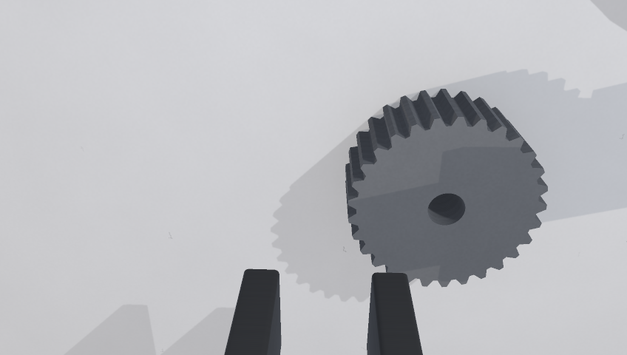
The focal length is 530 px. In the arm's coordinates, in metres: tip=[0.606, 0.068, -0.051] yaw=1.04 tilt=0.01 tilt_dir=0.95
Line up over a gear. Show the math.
Gear: pixel (434, 168)
Going straight down, the gripper lands at: (324, 217)
Offset right in the picture: about 0.026 m
Offset up in the picture: about 0.028 m
Picture right, in the arm's axes = (cos(yaw), sin(yaw)) = (cos(1.04), sin(1.04)) = (0.506, 0.862)
Picture up, in the arm's axes = (-sin(yaw), cos(yaw)) = (-0.862, 0.506)
Move = offset right * picture right + offset up * picture up = 0.026 * (0.506, 0.862) + 0.028 * (-0.862, 0.506) = (-0.011, 0.037) m
New position = tip + move = (0.606, 0.068) + (-0.011, 0.037) = (0.595, 0.105) m
Length of the move = sqrt((-0.011)^2 + 0.037^2) = 0.039 m
Already lined up (within 0.02 m)? 0.039 >= 0.02, so no
